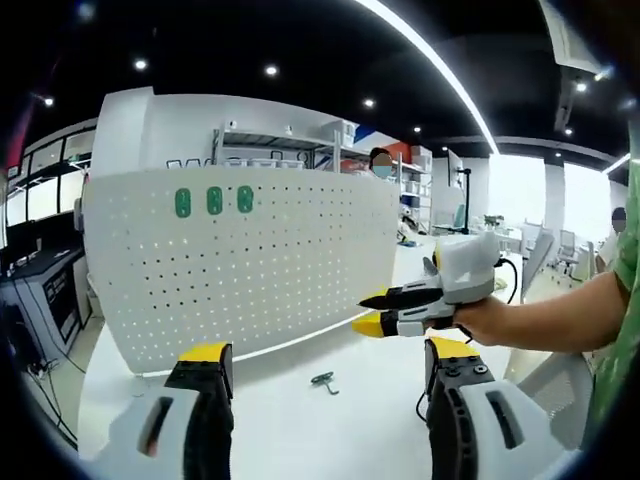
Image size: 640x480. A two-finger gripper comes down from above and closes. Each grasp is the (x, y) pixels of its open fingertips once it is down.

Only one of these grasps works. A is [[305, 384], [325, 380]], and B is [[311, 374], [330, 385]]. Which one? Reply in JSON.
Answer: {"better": "B", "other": "finger_hits_object"}

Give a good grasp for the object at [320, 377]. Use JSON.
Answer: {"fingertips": [[302, 386], [340, 373]]}

